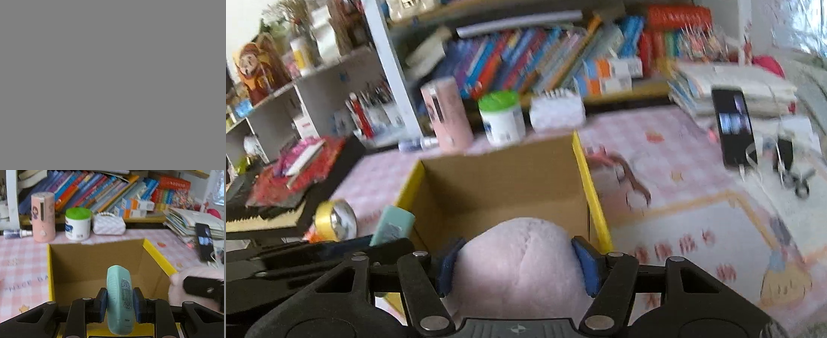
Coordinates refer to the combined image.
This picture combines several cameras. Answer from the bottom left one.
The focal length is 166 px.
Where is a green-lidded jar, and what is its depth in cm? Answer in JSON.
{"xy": [78, 224], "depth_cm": 53.9}
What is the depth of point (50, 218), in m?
0.512
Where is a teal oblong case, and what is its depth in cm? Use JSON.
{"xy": [120, 298], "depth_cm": 13.0}
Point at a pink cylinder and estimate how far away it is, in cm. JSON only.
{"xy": [43, 217], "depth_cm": 48.4}
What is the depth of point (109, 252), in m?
0.397
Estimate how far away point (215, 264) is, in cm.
57.7
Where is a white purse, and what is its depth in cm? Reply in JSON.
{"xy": [109, 225], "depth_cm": 61.9}
